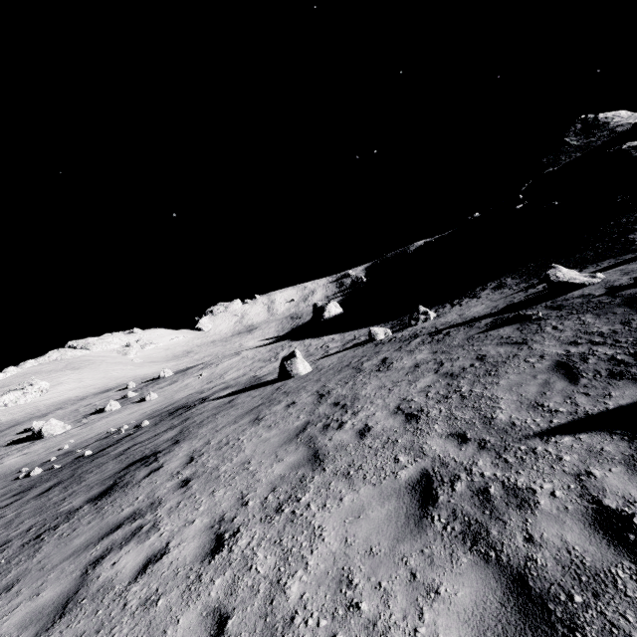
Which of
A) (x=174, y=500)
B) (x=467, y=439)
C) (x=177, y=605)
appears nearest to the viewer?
(x=177, y=605)

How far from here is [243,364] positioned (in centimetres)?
3400

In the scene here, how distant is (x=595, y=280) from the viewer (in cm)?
1139

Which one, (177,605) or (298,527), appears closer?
(177,605)

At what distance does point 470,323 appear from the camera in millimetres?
13055

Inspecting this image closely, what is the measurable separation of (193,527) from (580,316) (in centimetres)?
1045

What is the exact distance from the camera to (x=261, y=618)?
333cm

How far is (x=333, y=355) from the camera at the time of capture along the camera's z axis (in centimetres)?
1950

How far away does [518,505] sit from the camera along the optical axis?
3.66 meters

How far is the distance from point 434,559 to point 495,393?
3843 millimetres

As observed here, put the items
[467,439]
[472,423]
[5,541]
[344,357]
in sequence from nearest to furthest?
[467,439]
[472,423]
[5,541]
[344,357]

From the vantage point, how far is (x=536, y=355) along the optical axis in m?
7.26

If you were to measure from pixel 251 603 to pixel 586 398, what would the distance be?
5.57 metres

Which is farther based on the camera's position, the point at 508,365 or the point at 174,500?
the point at 508,365

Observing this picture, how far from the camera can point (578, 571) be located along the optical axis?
2.79m

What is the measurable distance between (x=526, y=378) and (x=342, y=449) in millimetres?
3945

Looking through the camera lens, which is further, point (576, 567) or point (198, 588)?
point (198, 588)

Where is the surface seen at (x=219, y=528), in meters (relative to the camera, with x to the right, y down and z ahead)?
(-1.57, 3.33, 5.05)

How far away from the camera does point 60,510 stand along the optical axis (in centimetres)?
786

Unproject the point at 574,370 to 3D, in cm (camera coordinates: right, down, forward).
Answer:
(485, 99, 602)

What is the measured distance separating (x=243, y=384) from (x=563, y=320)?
53.8ft

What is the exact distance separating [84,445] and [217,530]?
16006 millimetres

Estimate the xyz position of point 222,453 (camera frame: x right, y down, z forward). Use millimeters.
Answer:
(-2450, 3440, 8125)
